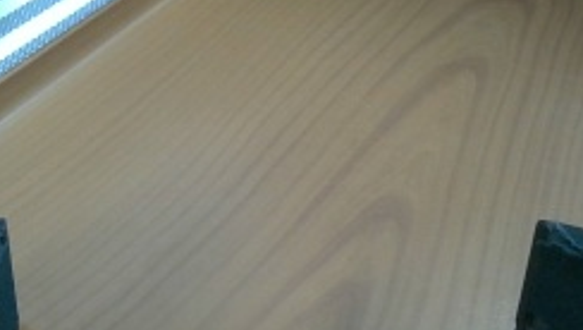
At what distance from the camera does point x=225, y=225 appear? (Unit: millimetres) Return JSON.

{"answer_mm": 168}

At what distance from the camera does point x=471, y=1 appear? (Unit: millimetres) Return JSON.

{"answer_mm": 287}

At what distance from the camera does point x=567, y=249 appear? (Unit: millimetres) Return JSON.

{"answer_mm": 84}

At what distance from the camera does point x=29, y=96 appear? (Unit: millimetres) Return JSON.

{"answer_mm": 189}

